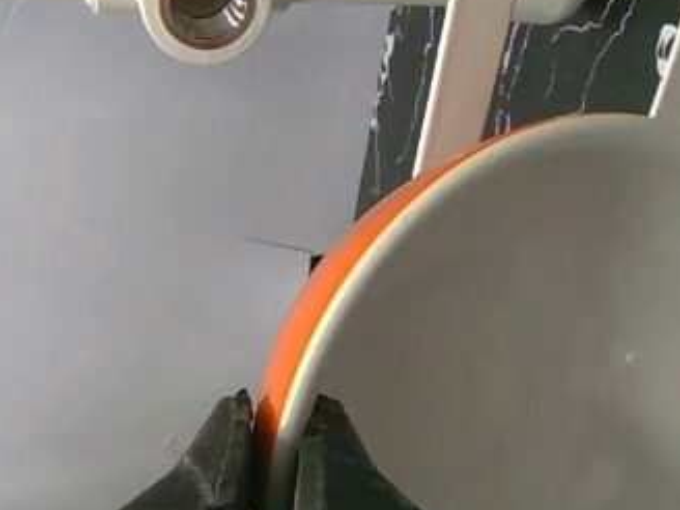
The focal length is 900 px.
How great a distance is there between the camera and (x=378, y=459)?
6.04 inches

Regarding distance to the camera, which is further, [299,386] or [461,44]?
[461,44]

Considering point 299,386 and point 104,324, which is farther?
point 104,324

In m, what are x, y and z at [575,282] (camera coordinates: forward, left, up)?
(0.153, -0.040, -0.005)

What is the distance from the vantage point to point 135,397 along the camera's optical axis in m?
0.692

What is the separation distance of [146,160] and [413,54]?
7.68 inches

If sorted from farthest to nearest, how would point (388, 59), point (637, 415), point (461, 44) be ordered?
point (388, 59)
point (461, 44)
point (637, 415)

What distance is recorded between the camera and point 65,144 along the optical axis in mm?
565

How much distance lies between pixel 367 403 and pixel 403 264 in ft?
0.089

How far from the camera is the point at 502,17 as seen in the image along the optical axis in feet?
0.609

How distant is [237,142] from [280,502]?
0.489m

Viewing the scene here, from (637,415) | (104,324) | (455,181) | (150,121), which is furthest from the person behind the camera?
(104,324)

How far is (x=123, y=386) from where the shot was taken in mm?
684

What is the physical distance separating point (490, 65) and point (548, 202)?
0.058m

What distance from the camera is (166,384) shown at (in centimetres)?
69.3

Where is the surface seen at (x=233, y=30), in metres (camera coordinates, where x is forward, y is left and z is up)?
(0.268, 0.032, 0.066)

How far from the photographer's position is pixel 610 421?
16.5cm

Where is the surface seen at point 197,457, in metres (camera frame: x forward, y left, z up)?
(0.111, 0.018, -0.025)

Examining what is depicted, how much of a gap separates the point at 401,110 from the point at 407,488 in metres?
0.377

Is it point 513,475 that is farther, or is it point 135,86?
point 135,86

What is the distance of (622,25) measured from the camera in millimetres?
313

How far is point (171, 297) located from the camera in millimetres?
651
